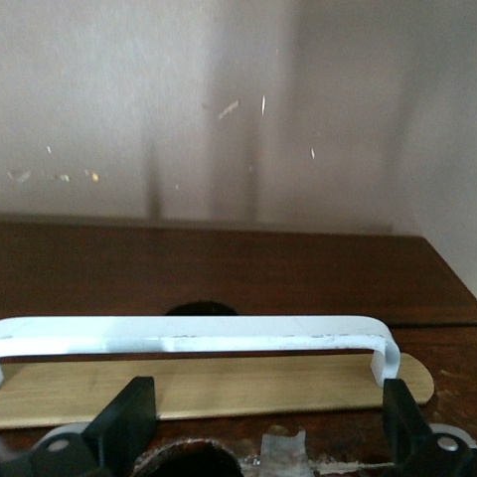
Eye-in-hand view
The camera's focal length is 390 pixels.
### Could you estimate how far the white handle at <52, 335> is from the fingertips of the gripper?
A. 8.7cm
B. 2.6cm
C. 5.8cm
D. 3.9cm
A

